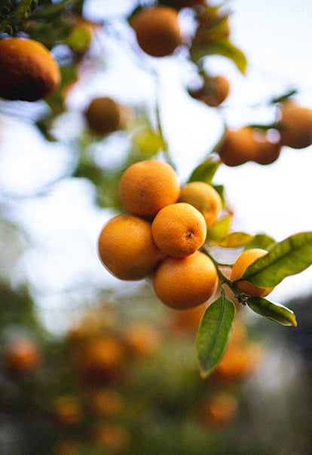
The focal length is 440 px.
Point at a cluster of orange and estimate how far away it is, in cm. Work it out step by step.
Pixel: (163, 233)
Edge pixels: (143, 161), (182, 307)
Size in the image = sqrt((182 - 143)^2 + (307 - 161)^2) = 151 px
Real size ≈ 11.1 cm
Depth = focal length * real size / size in the image = 440 * 11.1 / 151 = 32.3 cm
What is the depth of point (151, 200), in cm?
33.1
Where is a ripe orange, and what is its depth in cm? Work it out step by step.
Pixel: (128, 247)
Edge pixels: (114, 217), (142, 277)
Size in the image = sqrt((142 - 114)^2 + (277 - 217)^2) = 66 px
Real size ≈ 4.9 cm
Depth = focal length * real size / size in the image = 440 * 4.9 / 66 = 32.7 cm
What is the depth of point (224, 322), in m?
0.305
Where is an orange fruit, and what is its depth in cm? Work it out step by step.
Pixel: (185, 281)
Edge pixels: (154, 290), (216, 271)
Size in the image = sqrt((216 - 154)^2 + (290 - 271)^2) = 65 px
Real size ≈ 4.7 cm
Depth = focal length * real size / size in the image = 440 * 4.7 / 65 = 31.8 cm
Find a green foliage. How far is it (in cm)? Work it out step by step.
Pixel: (215, 333)
Edge pixels: (203, 376), (222, 290)
Size in the image = sqrt((222 - 203)^2 + (376 - 290)^2) = 88 px
Real size ≈ 6.0 cm
Depth = focal length * real size / size in the image = 440 * 6.0 / 88 = 30.0 cm
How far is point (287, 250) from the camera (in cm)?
28.8
